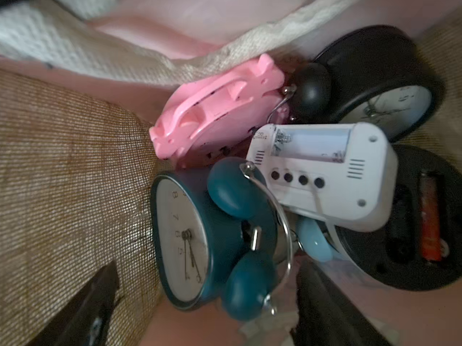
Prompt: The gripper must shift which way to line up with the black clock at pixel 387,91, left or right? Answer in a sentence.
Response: The black clock at pixel 387,91 lies to the gripper's right.

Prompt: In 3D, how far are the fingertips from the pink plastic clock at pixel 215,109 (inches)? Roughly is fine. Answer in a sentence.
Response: From the end effector fingertips to the pink plastic clock at pixel 215,109 it is 4 inches.

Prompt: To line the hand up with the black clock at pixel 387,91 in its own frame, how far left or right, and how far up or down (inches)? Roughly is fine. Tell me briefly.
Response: You'd move 5 inches right and 2 inches up.

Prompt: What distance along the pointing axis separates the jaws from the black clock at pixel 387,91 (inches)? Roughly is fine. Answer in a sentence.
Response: Projected onto the approach axis, the distance from the fingertips to the black clock at pixel 387,91 comes to 4 inches.

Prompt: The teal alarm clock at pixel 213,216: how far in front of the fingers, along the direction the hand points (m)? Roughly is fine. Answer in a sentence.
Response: The approach-axis offset between the TCP and the teal alarm clock at pixel 213,216 is 0.04 metres.

